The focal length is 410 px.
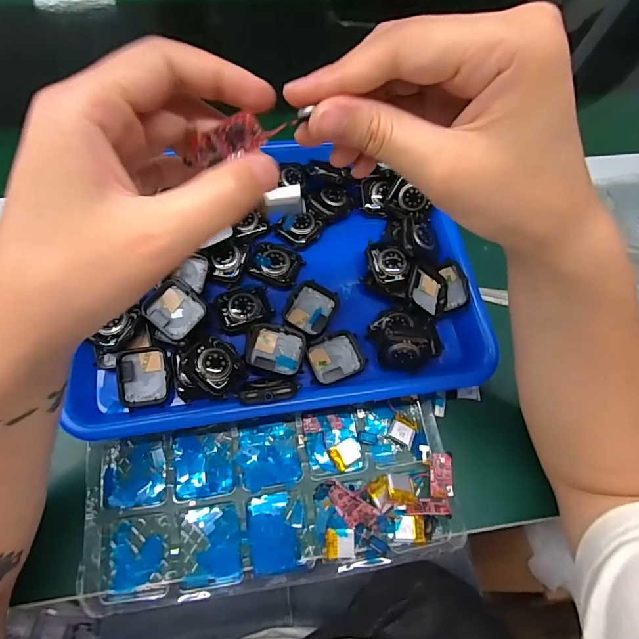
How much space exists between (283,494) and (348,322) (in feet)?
0.462

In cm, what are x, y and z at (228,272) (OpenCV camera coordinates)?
(-7.6, -4.0, 33.8)

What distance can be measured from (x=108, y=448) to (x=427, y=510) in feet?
0.772

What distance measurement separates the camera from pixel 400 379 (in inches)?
13.24

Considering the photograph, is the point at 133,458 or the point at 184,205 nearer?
the point at 184,205

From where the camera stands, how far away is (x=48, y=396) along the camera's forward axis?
0.549 ft

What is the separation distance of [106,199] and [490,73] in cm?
12.9

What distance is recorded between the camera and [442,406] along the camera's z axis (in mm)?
341

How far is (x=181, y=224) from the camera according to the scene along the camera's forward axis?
0.413 feet

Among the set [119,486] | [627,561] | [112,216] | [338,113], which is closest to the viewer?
[112,216]

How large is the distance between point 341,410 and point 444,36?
262mm

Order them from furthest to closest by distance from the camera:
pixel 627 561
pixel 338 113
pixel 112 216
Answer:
pixel 627 561
pixel 338 113
pixel 112 216

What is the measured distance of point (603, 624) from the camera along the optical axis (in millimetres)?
234

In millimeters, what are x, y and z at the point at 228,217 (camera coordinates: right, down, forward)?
(-31, -35, 137)

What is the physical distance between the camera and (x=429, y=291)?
355mm

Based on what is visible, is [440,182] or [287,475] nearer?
[440,182]

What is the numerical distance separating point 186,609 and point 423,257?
438mm

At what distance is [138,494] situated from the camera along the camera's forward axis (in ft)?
0.980

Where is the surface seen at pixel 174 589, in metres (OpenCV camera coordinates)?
(-0.097, 0.178, 0.274)

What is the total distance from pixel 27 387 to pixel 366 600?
1.244 ft

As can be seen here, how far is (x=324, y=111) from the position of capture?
0.145 metres

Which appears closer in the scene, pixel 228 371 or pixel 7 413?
pixel 7 413

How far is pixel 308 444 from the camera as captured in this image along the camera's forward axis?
0.322 m
